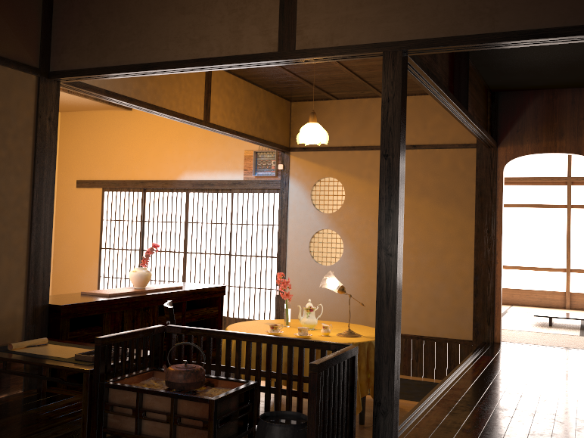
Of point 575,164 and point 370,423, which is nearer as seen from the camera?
point 370,423

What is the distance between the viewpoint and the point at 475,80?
6187mm

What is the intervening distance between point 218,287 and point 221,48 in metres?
2.91

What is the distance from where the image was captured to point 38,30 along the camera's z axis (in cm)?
426

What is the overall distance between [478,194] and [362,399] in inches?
108

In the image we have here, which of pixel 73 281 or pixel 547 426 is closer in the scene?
pixel 547 426

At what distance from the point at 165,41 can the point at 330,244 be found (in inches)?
229

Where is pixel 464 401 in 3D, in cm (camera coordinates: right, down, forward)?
(112, 118, 440)

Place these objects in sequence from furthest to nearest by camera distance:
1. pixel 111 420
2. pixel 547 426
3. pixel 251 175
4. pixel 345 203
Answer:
pixel 251 175 → pixel 345 203 → pixel 547 426 → pixel 111 420

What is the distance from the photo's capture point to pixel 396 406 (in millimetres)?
3398

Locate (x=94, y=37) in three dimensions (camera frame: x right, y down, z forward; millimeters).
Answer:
(-1249, -1151, 4205)

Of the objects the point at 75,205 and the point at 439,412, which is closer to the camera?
the point at 439,412

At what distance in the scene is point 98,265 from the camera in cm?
899

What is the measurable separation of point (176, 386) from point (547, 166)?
43.1 ft

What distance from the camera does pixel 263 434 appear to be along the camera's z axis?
309cm

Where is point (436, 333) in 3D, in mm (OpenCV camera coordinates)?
(1524, 1215, 7153)

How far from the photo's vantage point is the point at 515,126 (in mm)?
6885

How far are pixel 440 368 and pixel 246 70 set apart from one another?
3.67 metres

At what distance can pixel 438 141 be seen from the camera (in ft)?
23.6

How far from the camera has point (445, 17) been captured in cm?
332

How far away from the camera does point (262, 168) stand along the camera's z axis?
8.02m

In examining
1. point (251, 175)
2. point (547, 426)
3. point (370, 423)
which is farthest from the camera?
point (251, 175)

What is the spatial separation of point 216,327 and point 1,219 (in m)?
2.66
